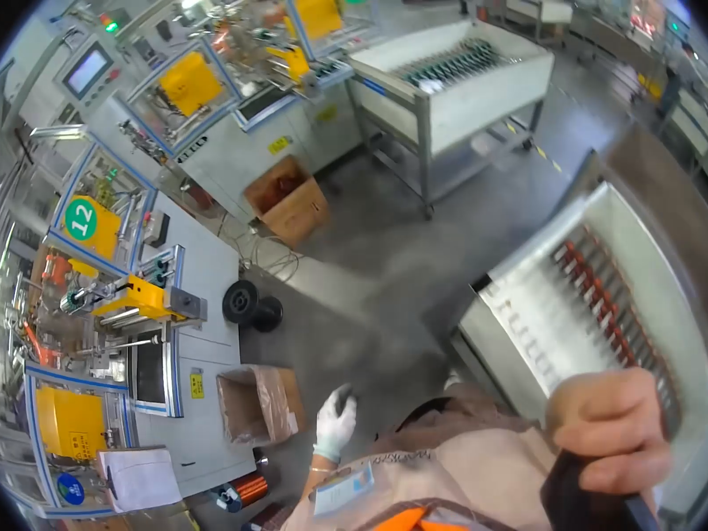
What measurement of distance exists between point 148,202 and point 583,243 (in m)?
1.751

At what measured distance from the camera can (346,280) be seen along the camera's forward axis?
4.900ft

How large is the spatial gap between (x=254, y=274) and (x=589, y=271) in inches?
71.32

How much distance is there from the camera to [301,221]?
5.377 ft

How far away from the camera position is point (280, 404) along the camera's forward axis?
3.597 feet

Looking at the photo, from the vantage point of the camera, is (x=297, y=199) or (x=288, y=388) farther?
(x=297, y=199)

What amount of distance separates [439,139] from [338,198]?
0.896 meters

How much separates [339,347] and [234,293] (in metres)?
0.631

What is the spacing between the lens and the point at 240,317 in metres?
1.292

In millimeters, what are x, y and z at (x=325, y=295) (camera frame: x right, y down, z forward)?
(-158, 166, 1498)

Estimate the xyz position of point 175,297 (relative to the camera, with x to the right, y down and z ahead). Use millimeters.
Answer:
(-432, 74, 554)

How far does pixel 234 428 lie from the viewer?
1.016 metres

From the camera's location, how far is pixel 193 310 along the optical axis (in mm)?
594

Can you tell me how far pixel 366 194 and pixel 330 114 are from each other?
24.35 inches

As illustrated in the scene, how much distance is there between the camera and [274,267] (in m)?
1.712

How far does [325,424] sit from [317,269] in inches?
47.96

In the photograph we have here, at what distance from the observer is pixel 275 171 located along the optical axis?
63.78 inches

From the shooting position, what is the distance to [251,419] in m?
1.080

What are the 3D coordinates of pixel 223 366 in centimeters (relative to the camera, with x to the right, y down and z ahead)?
(-64.9, 49.3, 117.4)
